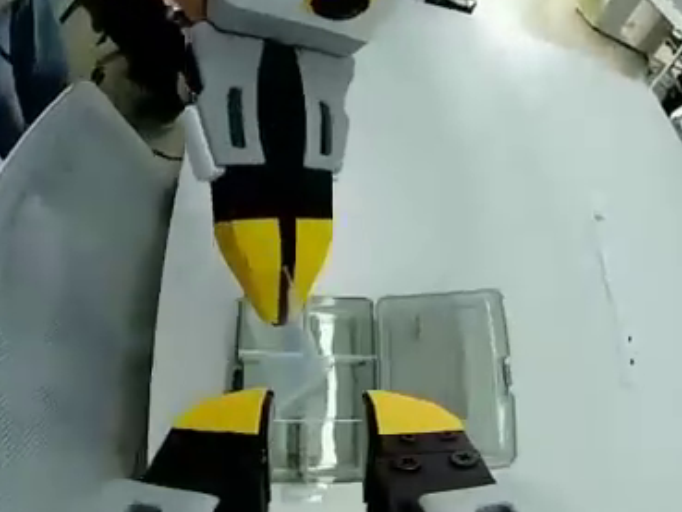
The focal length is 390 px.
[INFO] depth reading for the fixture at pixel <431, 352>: 330 mm
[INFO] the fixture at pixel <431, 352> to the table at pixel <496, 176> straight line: 293 mm
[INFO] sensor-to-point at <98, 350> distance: 299 mm
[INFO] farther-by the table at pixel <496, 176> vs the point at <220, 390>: 180 mm
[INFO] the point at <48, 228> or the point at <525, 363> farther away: the point at <525, 363>
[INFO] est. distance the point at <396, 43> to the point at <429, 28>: 112 mm
